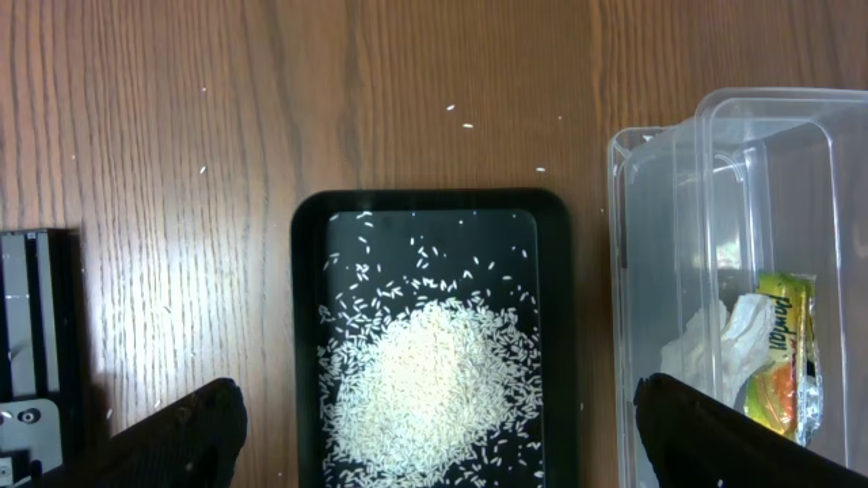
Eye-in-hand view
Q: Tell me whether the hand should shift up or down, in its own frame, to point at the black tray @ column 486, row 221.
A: Down
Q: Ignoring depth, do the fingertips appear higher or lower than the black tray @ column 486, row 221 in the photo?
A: Lower
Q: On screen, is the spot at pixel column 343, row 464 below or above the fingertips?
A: Below
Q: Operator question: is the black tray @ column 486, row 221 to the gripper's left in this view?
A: No
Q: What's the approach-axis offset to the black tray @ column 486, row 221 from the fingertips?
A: 23.9 cm
